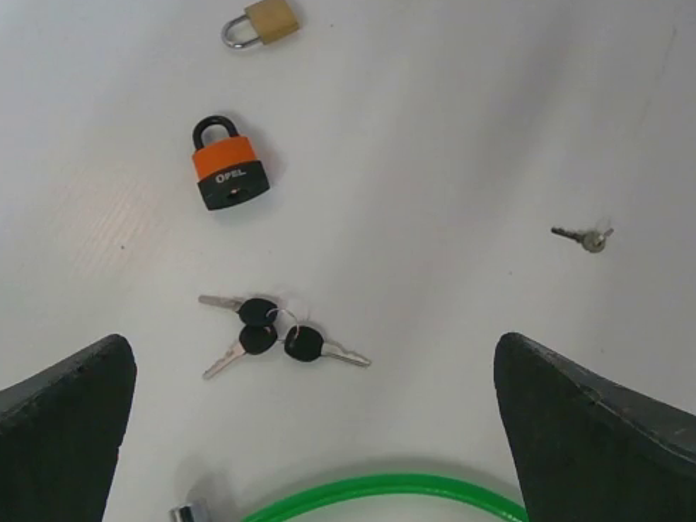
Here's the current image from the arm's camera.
Suppose this picture is shown in an ordinary, unmirrored preview. Does the small brass padlock at (x=265, y=21) appear on the right or left side of the lone small silver key at (x=583, y=234)?
Left.
Would the lone small silver key at (x=583, y=234) survive a crop that discards everything to the right of the gripper?
No.
